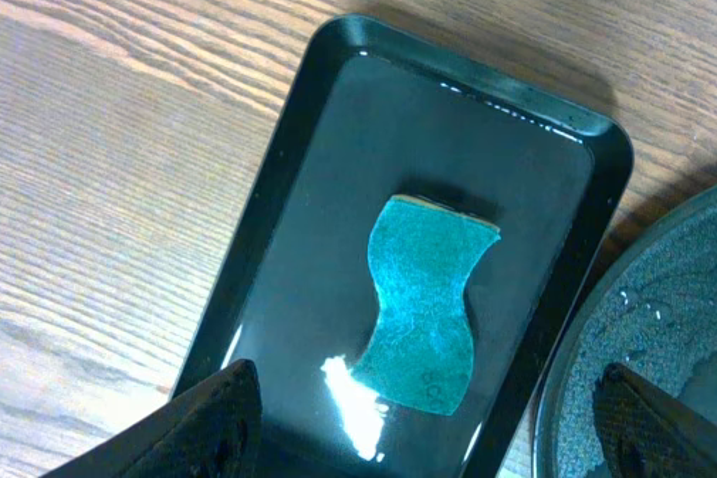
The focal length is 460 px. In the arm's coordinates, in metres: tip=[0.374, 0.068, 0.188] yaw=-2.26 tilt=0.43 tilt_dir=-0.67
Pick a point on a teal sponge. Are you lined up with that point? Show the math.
Teal sponge: pixel (420, 308)
Spot straight below the gripper: (427, 275)
Gap right in the picture: about -0.004 m
Gap up in the picture: about -0.019 m
Picture right, in the arm's axes = (cos(yaw), sin(yaw)) = (cos(-2.26), sin(-2.26)) = (-0.636, -0.772)
Picture up, in the arm's axes = (-sin(yaw), cos(yaw)) = (0.772, -0.636)
Move = gap right * picture right + gap up * picture up = -0.004 * (-0.636, -0.772) + (-0.019) * (0.772, -0.636) = (-0.012, 0.015) m
Goal = tip + move = (0.374, 0.068) + (-0.012, 0.015) = (0.362, 0.083) m
Distance to move = sqrt((-0.012)^2 + 0.015^2) = 0.019 m
Lined up (within 0.02 m)? 0.019 < 0.02, so yes
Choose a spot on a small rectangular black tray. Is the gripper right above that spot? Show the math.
Small rectangular black tray: pixel (297, 223)
Spot straight below the gripper: (427, 275)
Gap right in the picture: about -0.084 m
Gap up in the picture: about 0.028 m
Picture right, in the arm's axes = (cos(yaw), sin(yaw)) = (cos(-2.26), sin(-2.26)) = (-0.636, -0.772)
Picture up, in the arm's axes = (-sin(yaw), cos(yaw)) = (0.772, -0.636)
Move = gap right * picture right + gap up * picture up = -0.084 * (-0.636, -0.772) + 0.028 * (0.772, -0.636) = (0.075, 0.047) m
Goal = tip + move = (0.374, 0.068) + (0.075, 0.047) = (0.449, 0.115) m
Distance to move = sqrt(0.075^2 + 0.047^2) = 0.089 m
Lined up (within 0.02 m)? 0.089 >= 0.02, so no
